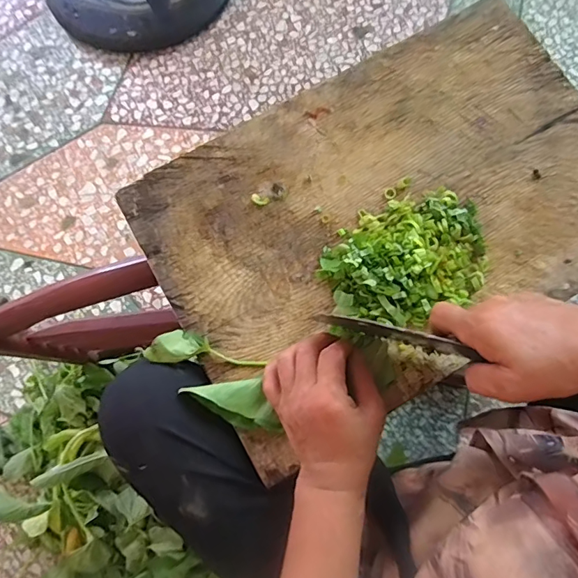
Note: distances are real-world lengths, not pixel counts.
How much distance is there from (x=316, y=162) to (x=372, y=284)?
0.485 ft

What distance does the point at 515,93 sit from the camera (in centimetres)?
47.5

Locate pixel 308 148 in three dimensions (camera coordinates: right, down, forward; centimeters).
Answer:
(2.2, -14.8, 47.7)

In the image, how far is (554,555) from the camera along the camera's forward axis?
0.23 meters

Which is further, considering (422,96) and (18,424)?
(18,424)

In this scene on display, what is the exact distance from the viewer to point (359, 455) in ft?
1.19

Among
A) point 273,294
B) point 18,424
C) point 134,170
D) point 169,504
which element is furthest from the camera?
point 134,170

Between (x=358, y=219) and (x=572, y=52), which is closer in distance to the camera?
(x=358, y=219)

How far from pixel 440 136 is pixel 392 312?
20.6 cm

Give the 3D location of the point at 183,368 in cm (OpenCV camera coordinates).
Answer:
(-9.6, 7.4, 43.5)

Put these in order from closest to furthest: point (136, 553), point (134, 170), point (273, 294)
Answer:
point (273, 294) → point (136, 553) → point (134, 170)

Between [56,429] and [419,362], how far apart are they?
2.119 feet

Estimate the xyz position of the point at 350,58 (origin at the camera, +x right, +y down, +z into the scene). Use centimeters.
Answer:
(13.3, -48.6, 94.9)

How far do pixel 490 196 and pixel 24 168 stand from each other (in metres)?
0.92

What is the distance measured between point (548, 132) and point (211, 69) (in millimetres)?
733

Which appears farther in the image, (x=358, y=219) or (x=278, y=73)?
(x=278, y=73)

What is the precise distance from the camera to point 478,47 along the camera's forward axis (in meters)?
0.48

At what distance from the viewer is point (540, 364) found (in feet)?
0.92

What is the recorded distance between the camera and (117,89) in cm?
98.0

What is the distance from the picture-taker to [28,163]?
971 millimetres

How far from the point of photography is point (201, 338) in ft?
1.42

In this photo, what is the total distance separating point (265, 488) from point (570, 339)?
0.28 m

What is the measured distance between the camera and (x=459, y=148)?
1.538 ft
